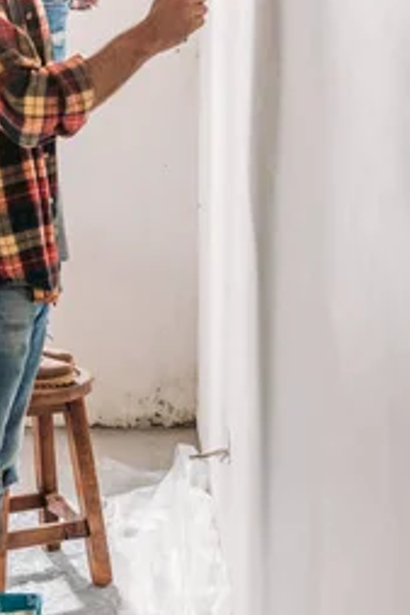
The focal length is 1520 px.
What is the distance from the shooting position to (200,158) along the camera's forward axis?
3.80m

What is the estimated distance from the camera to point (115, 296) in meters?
3.94

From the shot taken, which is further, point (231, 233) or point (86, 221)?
point (86, 221)

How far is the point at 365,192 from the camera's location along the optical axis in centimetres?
119

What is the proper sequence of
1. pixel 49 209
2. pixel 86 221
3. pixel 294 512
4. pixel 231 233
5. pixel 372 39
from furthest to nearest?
pixel 86 221 > pixel 231 233 > pixel 49 209 > pixel 294 512 > pixel 372 39

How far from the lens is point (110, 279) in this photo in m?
3.93

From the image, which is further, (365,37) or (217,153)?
(217,153)

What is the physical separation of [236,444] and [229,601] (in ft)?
0.99

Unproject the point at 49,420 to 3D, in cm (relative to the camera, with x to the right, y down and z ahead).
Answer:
(-30, 22, 296)

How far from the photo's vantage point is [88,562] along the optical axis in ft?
9.77

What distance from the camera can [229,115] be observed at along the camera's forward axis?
2.67 metres

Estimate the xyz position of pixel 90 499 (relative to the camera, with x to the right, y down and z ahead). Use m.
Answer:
(-0.21, 0.36, 2.86)

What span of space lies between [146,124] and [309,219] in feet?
7.79

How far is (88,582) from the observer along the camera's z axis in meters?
2.94

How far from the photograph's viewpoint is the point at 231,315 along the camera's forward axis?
265 cm

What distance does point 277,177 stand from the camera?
1.85 metres

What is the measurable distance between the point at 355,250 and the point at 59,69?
32.8 inches

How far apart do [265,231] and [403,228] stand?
3.23 ft

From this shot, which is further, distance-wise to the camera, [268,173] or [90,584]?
[90,584]

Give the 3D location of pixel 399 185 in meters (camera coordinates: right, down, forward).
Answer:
(0.13, -0.08, 1.03)

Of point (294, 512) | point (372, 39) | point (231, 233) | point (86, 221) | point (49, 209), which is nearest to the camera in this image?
point (372, 39)

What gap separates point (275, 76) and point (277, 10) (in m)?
0.09

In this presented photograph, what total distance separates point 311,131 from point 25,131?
0.55 metres
